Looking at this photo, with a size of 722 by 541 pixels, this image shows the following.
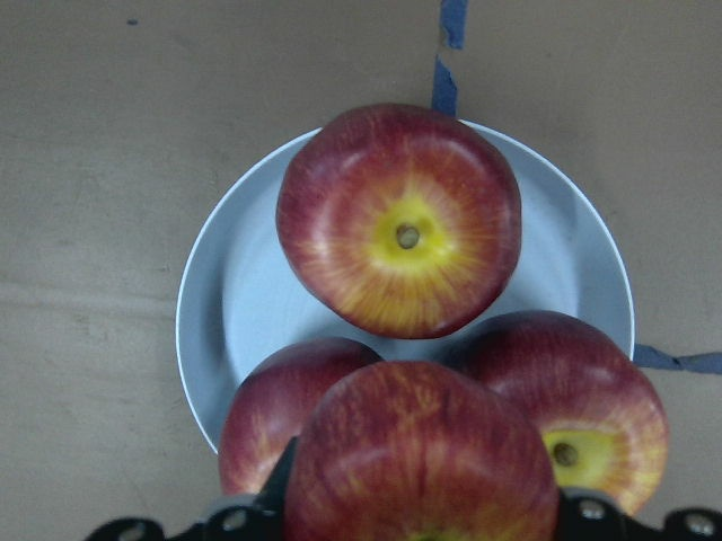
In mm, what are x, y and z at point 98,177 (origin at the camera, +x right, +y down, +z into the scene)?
(-115, -38, 221)

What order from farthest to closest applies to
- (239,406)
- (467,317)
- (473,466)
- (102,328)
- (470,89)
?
1. (102,328)
2. (470,89)
3. (239,406)
4. (467,317)
5. (473,466)

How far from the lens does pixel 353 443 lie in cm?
10.8

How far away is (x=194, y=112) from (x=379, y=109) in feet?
0.318

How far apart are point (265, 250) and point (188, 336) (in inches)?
1.88

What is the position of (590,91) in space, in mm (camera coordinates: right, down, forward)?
(87, -69, 203)

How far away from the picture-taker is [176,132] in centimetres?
21.6

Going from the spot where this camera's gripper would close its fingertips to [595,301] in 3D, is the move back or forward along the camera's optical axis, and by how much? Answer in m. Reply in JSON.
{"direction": "forward", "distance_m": 0.051}

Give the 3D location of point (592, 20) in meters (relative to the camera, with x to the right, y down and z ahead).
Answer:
(0.086, -0.094, 0.198)

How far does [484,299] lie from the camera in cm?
15.4

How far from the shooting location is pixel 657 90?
0.662 feet

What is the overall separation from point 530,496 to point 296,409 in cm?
8.7

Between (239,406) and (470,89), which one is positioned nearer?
(239,406)

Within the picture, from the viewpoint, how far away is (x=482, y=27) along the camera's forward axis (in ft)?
0.658

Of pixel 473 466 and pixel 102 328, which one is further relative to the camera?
pixel 102 328

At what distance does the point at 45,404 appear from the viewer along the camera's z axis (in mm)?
246

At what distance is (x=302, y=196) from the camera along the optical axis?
0.148 m

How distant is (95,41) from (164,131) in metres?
0.044

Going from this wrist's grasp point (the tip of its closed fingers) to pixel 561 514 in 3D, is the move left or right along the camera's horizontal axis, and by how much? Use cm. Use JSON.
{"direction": "right", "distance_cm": 2.9}

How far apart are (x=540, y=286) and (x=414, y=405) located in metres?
0.121

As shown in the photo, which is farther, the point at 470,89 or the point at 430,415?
the point at 470,89

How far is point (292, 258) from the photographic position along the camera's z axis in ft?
0.513

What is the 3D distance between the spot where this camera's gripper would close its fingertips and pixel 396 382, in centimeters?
4.8

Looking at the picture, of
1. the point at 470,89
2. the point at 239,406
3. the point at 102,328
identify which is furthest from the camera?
the point at 102,328

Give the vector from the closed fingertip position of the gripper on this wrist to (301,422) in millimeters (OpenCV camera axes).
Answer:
(-32, -9, 11)

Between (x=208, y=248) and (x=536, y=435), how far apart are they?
14.4cm

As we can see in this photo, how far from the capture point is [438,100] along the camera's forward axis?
0.679 ft
